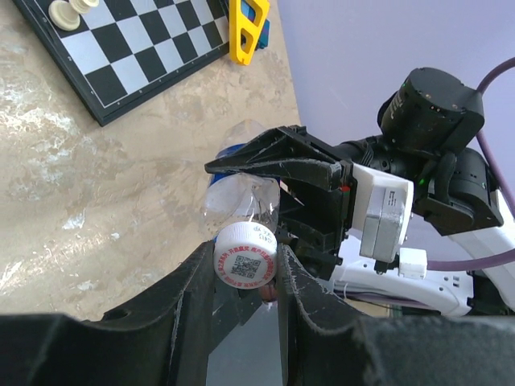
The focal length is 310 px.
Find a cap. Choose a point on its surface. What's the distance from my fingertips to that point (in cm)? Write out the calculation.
Where the fingertips would meet: pixel (245, 247), depth: about 14.8 cm
Cap: pixel (245, 245), depth: about 12.9 cm
Ahead = object depth - fingertip depth = 12.9 - 14.8 = -1.9 cm
Right of the fingertips: about 0.1 cm
Down from the fingertips: about -0.4 cm
Total distance = sqrt(ahead^2 + right^2 + down^2) = sqrt((-1.9)^2 + 0.1^2 + (-0.4)^2) = 1.9 cm
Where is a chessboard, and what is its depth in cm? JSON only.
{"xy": [131, 48], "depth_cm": 36.2}
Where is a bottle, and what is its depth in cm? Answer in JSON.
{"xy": [240, 208], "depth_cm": 22.6}
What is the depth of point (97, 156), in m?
0.344
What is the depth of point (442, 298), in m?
0.442
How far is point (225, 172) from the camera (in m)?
0.273
